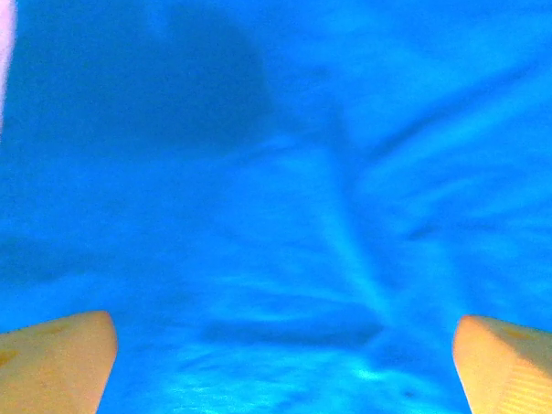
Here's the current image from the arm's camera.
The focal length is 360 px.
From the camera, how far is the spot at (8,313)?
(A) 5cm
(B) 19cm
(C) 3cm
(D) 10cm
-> (B)
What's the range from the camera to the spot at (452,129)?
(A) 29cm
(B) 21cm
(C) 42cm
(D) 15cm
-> (B)
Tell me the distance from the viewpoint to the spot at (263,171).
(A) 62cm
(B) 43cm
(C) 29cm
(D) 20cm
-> (D)
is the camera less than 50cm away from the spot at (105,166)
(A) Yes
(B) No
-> (A)
